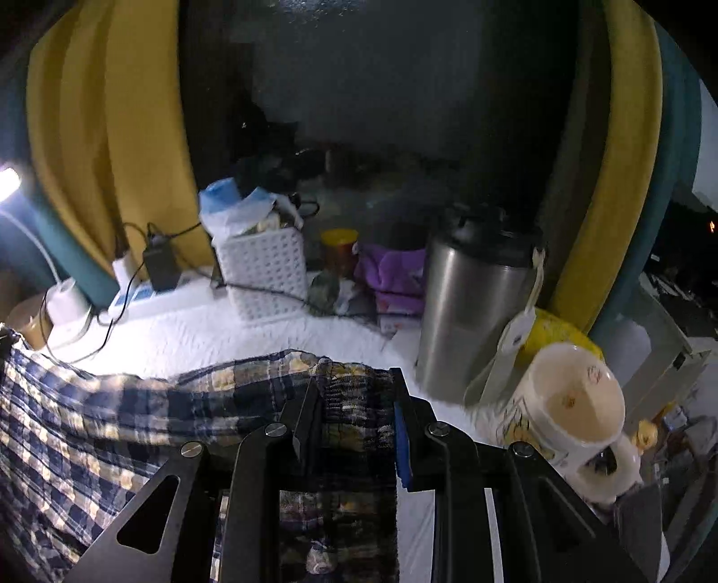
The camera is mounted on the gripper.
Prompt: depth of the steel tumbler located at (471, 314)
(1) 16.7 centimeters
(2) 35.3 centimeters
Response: (1)

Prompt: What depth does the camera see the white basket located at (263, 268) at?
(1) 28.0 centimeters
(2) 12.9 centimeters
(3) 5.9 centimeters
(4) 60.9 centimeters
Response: (1)

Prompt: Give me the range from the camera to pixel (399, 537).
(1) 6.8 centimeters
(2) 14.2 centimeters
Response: (2)

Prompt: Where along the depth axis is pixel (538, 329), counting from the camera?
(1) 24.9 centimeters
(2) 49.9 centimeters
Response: (1)

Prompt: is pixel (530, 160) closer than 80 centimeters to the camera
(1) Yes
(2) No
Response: (1)

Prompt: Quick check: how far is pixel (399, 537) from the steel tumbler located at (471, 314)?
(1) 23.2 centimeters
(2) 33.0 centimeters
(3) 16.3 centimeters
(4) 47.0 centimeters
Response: (3)

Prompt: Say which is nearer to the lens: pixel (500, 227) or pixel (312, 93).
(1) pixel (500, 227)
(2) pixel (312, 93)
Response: (1)

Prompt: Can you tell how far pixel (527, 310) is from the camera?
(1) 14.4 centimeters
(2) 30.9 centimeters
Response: (1)

